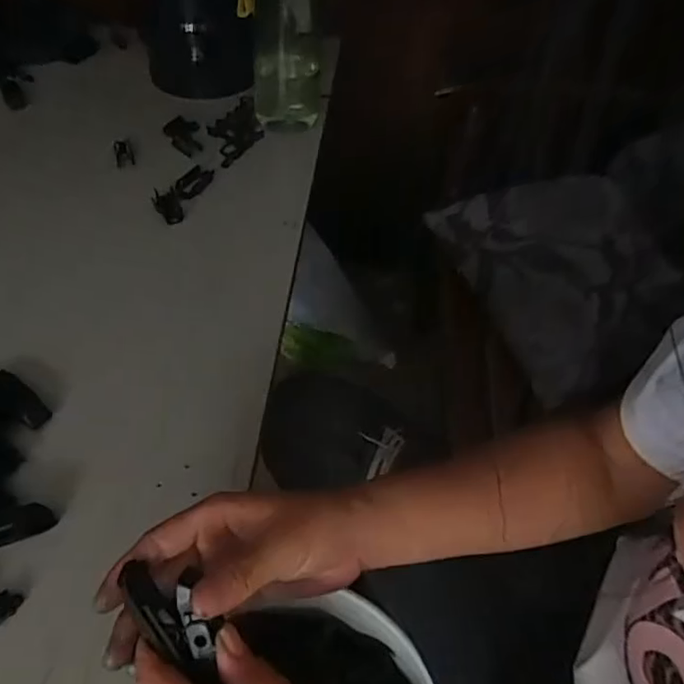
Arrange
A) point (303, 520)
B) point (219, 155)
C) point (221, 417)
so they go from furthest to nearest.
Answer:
point (219, 155)
point (221, 417)
point (303, 520)

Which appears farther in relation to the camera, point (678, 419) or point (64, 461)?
point (64, 461)

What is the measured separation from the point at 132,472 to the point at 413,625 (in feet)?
0.963

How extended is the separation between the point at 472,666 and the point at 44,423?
406 millimetres

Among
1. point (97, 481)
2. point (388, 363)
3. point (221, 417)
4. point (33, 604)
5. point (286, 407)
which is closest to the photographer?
point (33, 604)

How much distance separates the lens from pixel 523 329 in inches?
30.92

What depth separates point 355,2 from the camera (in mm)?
1080

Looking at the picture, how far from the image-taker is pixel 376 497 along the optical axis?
336 mm

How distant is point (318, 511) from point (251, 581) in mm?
53

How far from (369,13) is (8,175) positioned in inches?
29.66

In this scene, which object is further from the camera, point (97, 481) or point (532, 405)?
point (532, 405)

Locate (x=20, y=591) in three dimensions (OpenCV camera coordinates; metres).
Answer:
(-0.204, 0.158, 0.359)

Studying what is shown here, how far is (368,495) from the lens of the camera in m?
0.339

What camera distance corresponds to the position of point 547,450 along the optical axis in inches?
15.28

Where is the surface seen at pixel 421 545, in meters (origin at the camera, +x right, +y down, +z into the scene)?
(0.046, 0.121, 0.356)

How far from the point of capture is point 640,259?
78.6 centimetres

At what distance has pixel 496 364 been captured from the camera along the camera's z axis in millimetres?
783

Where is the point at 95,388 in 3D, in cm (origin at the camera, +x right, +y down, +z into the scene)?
(-20.6, 3.9, 48.6)

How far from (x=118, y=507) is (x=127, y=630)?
0.127 meters

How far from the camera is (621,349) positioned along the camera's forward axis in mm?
770

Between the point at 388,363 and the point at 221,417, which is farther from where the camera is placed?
the point at 388,363

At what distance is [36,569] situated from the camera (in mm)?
368

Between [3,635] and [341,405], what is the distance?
0.334 meters
